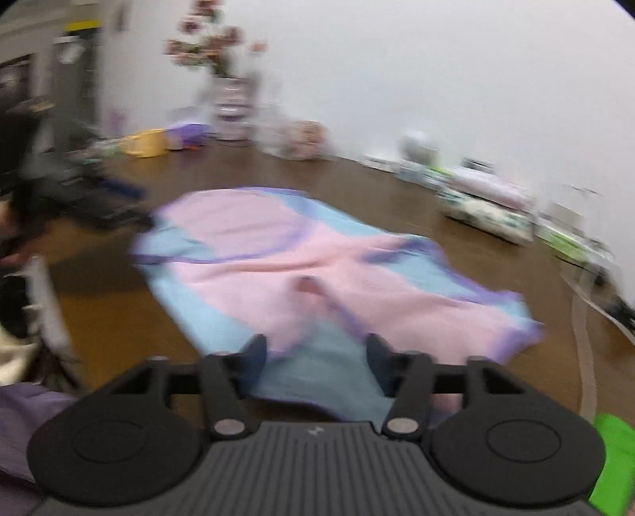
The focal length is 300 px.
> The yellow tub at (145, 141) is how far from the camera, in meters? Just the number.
0.713
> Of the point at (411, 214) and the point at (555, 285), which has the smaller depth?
point at (555, 285)
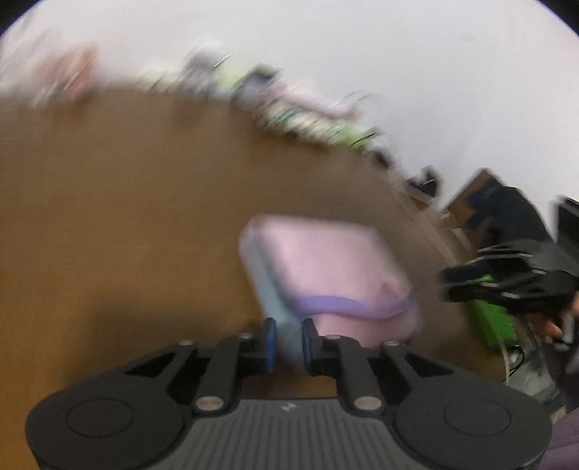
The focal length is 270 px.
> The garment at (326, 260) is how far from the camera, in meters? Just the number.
0.210
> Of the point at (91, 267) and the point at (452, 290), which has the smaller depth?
point at (91, 267)
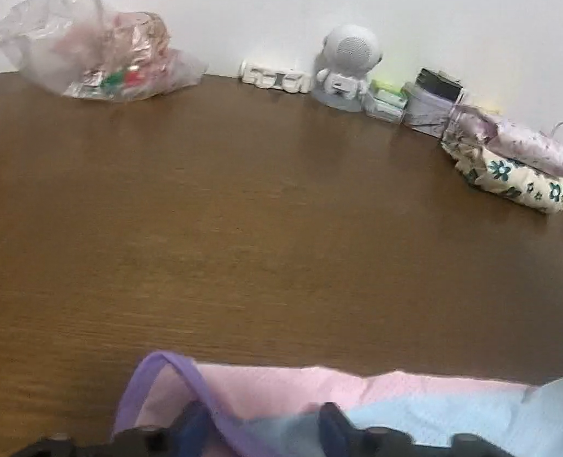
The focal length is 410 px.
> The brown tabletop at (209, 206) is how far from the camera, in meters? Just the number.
0.297
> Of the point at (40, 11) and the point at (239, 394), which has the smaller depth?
point at (239, 394)
